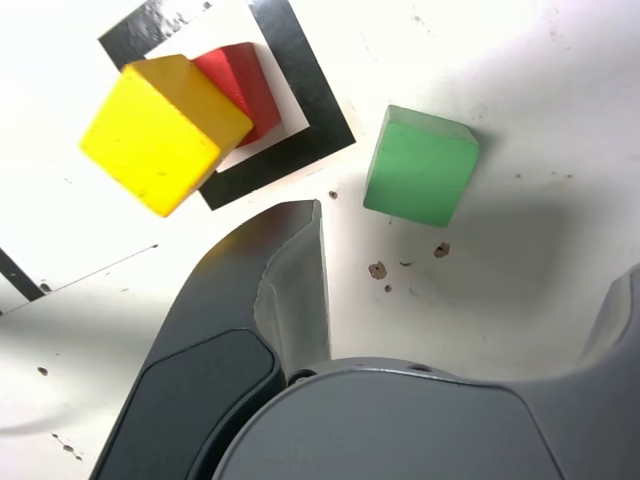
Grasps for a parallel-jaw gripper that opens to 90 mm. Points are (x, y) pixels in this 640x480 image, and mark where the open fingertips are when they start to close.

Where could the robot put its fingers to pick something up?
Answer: [[353, 141], [476, 175]]

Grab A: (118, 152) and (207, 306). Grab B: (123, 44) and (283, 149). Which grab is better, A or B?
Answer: B

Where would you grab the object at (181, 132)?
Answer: [[147, 33], [237, 195]]

